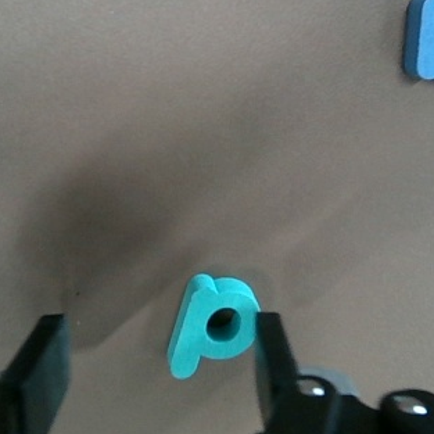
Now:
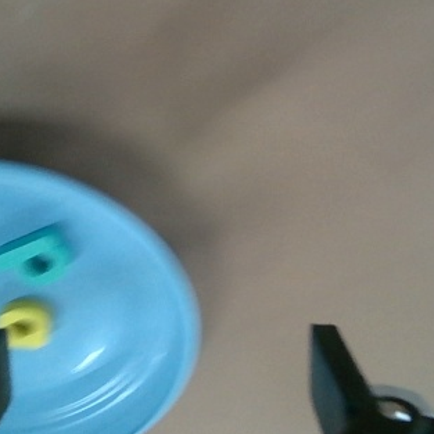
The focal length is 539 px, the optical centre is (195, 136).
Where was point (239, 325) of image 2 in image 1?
out of view
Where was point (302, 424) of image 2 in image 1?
out of view
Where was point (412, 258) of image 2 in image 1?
out of view
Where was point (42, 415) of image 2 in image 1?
out of view
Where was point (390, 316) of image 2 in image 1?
out of view
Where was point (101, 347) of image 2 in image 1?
out of view
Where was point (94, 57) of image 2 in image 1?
out of view
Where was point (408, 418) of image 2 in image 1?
on the gripper
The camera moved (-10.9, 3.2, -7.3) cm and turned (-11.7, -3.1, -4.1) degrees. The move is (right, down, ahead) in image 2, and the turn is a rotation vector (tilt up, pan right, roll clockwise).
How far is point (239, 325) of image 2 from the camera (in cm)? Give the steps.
Match in image 1: out of view, so can't triangulate
Depth by eye: about 29.1 cm
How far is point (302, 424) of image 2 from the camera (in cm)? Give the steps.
Match in image 1: out of view, so can't triangulate
Depth by eye: about 33.7 cm
